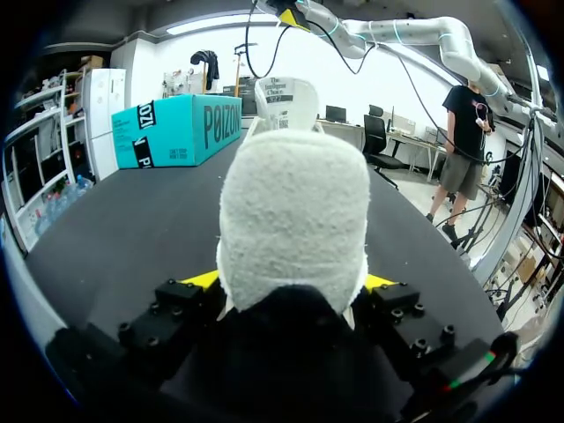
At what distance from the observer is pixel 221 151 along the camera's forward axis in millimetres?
476

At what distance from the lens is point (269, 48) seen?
2162 millimetres

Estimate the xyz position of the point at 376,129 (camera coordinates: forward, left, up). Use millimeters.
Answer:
(2184, -1254, 1069)

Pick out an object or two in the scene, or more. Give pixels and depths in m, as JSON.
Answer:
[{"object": "teal shoebox", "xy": [176, 128], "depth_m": 0.311}]

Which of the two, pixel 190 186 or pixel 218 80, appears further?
pixel 218 80

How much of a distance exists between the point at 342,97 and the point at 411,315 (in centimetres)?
336.0

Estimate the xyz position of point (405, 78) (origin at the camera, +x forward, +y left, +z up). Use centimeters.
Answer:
(240.2, -235.9, 252.7)

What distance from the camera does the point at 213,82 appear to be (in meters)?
2.076

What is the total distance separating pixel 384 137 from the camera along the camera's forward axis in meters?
2.234

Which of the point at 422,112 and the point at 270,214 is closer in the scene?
the point at 270,214

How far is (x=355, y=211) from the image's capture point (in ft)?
0.205

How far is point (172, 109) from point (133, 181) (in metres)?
0.169

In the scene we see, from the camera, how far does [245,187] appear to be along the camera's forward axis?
6.1cm

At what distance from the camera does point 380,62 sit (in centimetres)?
227.9

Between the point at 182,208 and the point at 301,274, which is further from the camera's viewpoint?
the point at 182,208

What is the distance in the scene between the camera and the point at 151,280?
0.394 ft

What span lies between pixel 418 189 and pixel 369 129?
130.3cm

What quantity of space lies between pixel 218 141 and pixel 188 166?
14.5 centimetres
